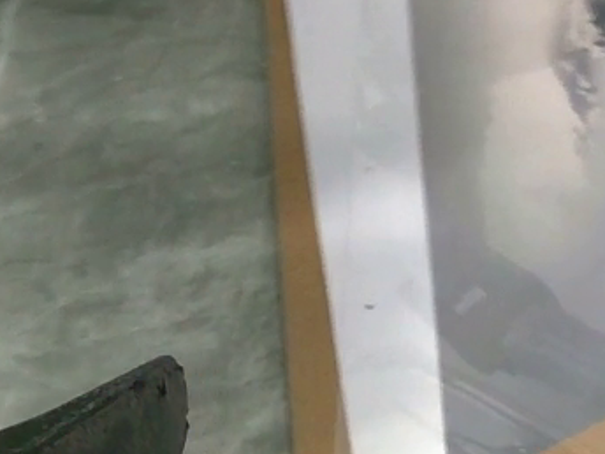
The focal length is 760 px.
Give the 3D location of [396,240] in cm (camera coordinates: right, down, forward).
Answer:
(3.0, 0.4, 24.2)

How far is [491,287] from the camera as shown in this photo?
0.26 meters

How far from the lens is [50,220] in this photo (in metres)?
0.20

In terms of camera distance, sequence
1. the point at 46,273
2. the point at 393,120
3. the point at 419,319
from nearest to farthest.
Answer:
the point at 46,273, the point at 393,120, the point at 419,319

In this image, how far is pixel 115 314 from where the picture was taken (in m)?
0.22

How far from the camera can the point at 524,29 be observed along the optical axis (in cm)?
24.2

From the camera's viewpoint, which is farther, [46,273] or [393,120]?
[393,120]

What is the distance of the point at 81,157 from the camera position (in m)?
0.20

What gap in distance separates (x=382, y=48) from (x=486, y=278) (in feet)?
0.29

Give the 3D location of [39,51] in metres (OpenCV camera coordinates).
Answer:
(-0.060, -0.041, 0.195)

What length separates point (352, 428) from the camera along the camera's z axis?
0.25m

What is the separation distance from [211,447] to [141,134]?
0.321 ft

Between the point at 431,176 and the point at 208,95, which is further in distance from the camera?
the point at 431,176

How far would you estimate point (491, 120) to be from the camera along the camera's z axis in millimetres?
246

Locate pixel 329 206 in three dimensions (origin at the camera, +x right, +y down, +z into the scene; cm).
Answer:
(0.9, -0.6, 22.9)

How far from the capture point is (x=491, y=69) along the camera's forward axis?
0.24m

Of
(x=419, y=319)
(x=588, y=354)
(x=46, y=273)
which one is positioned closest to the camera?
(x=46, y=273)

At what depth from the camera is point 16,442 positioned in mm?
104

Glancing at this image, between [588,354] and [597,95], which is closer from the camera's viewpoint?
[597,95]

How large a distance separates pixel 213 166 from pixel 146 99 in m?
0.03

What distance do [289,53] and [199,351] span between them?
89 millimetres

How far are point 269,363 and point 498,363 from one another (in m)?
0.09

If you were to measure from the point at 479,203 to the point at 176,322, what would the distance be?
0.10 metres
